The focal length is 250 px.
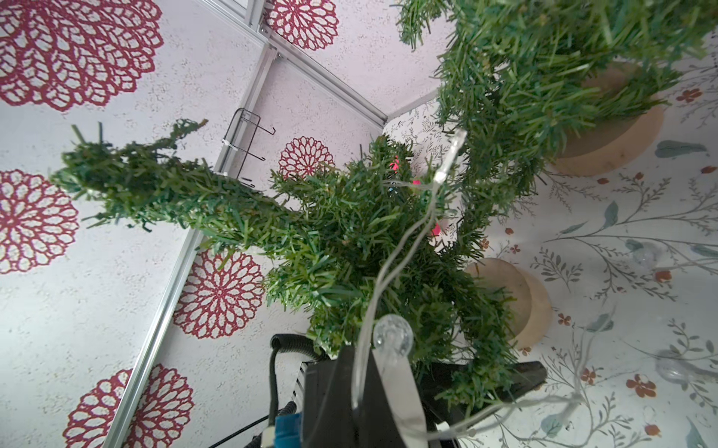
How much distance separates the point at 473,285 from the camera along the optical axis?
0.632 ft

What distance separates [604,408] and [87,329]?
0.804 m

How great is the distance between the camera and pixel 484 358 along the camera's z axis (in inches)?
6.42

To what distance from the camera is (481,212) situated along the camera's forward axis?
0.715 ft

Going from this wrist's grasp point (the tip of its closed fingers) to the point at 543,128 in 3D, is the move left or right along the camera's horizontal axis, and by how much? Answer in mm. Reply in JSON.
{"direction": "right", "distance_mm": 125}

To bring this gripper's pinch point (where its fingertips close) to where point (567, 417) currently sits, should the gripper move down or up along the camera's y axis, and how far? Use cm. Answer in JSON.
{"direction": "down", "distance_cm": 13.4}

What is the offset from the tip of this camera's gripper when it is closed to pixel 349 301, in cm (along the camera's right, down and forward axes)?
(-0.5, -0.4, 5.5)

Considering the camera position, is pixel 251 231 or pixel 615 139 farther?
pixel 615 139

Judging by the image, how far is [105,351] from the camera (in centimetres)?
50.9

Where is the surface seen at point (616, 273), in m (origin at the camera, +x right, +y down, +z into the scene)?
(0.264, 0.052, 0.254)

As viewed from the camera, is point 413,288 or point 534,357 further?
point 534,357

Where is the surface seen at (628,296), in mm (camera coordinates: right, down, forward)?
(264, 70, 242)

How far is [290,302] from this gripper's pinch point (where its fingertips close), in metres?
0.088

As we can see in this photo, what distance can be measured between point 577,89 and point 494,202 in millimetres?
87

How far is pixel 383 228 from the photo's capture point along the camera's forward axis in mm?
164

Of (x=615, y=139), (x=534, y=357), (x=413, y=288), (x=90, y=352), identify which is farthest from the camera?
(x=90, y=352)

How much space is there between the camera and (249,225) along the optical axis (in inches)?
5.95

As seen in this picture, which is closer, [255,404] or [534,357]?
[534,357]

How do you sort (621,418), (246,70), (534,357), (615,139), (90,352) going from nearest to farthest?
(621,418), (615,139), (534,357), (90,352), (246,70)

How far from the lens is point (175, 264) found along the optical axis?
1.820 ft

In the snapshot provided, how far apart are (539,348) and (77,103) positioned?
84.1cm

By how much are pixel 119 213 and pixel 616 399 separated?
1.331 ft

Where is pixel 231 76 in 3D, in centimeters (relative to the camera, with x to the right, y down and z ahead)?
(-30.5, -32.7, 61.4)

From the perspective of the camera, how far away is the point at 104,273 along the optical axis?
504mm

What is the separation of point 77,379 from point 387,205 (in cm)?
71.3

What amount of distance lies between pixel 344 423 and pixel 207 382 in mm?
724

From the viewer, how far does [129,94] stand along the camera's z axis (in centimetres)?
51.8
